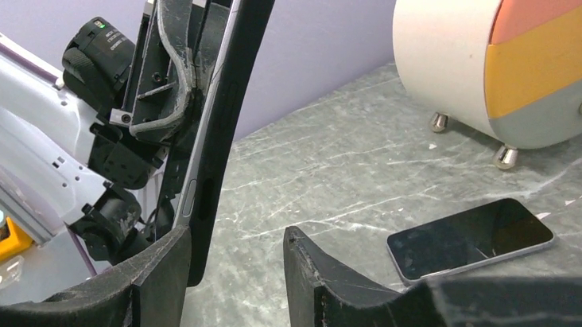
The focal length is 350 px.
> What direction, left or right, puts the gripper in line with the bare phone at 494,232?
Right.
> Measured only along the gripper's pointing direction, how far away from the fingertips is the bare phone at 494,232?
About 11.6 cm.
